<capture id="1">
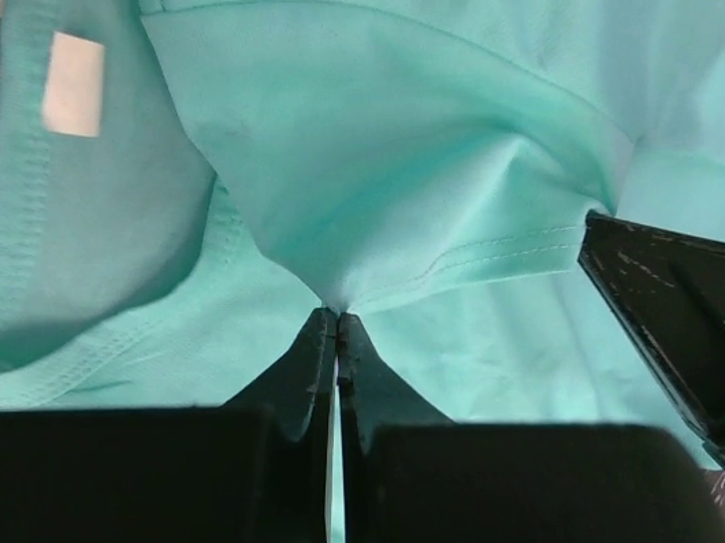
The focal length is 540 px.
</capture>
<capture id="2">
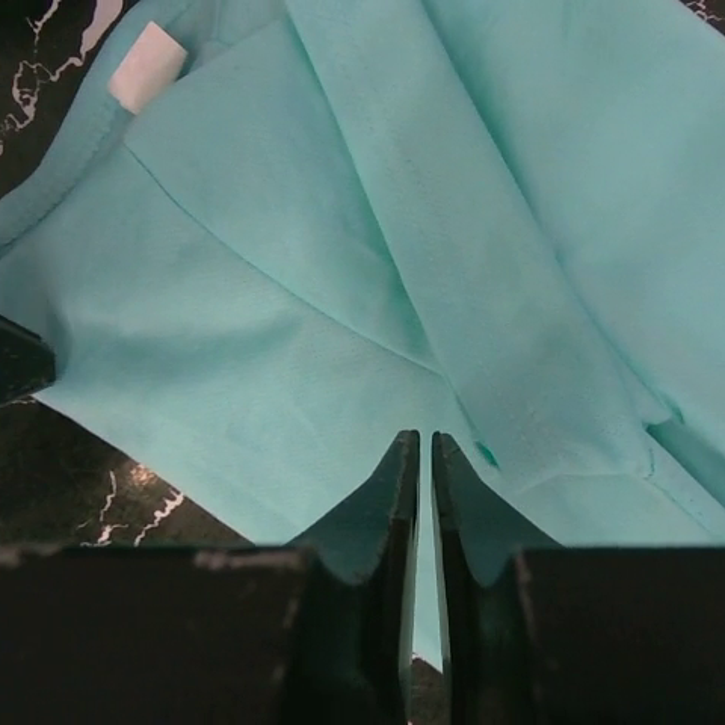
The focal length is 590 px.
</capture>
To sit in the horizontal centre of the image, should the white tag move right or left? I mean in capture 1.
right
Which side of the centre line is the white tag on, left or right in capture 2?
left
